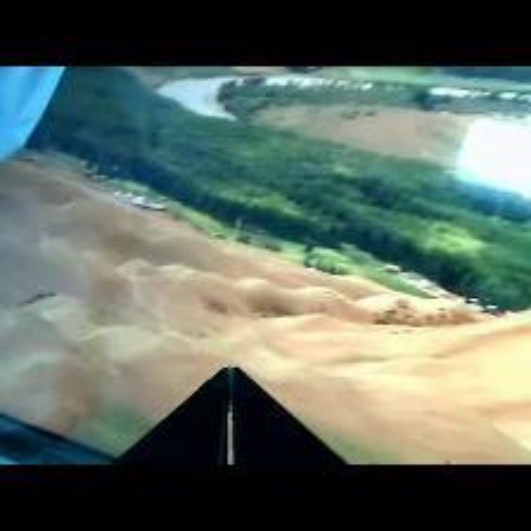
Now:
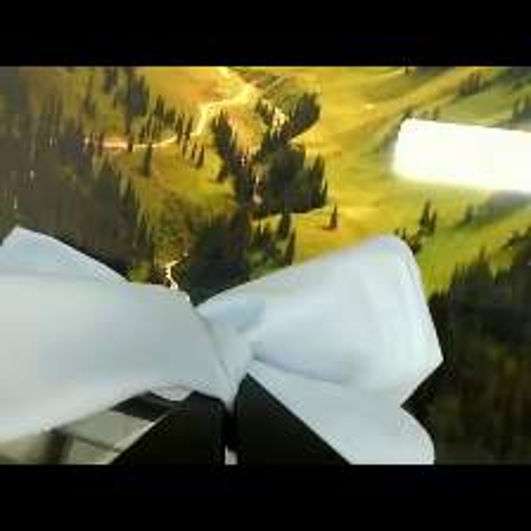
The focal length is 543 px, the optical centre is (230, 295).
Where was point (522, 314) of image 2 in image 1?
out of view
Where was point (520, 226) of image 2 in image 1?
out of view
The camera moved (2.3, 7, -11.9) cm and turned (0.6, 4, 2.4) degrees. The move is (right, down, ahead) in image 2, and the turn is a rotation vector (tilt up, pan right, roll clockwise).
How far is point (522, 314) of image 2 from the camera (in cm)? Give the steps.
Same point in image 1: out of view, so can't triangulate
Depth ≈ 45.5 cm
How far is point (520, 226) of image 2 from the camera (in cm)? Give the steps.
Same point in image 1: out of view, so can't triangulate
Depth ≈ 45.3 cm
